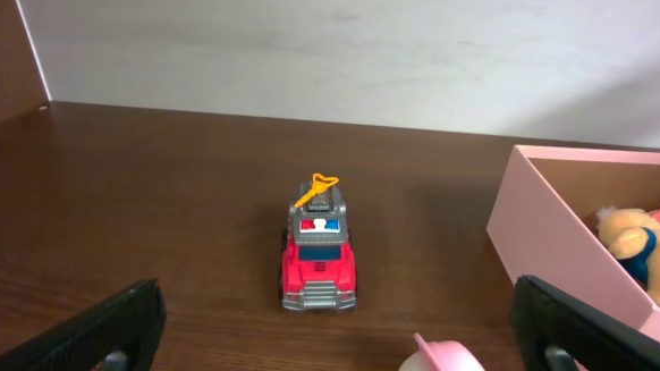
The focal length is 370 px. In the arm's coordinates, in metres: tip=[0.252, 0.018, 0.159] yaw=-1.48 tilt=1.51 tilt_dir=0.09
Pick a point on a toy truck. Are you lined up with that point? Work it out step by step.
Toy truck: at (318, 285)
Going straight down, the gripper lands: below the picture
Offset right in the picture ~ -0.009 m
Offset up in the picture ~ 0.132 m
Picture right, in the arm's axes = (cos(yaw), sin(yaw)) = (cos(-1.48), sin(-1.48)) = (0.091, -0.996)
Picture up, in the arm's axes = (-sin(yaw), cos(yaw)) = (0.996, 0.091)
Move = offset right * picture right + offset up * picture up = -0.009 * (0.091, -0.996) + 0.132 * (0.996, 0.091) = (0.131, 0.021) m
Goal = tip + move = (0.252, 0.018) + (0.131, 0.021) = (0.383, 0.039) m
Length of the move = sqrt(0.131**2 + 0.021**2) = 0.133 m
Lined up (within 0.02 m)? 0.133 >= 0.02, so no
